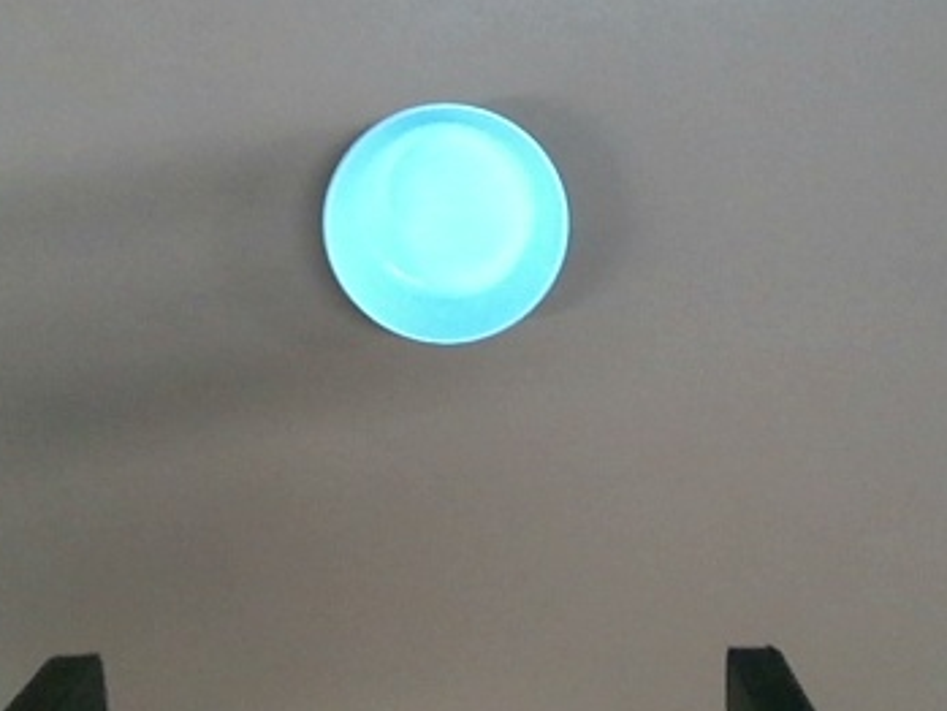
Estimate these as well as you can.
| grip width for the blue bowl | 0.12 m |
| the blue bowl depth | 0.55 m |
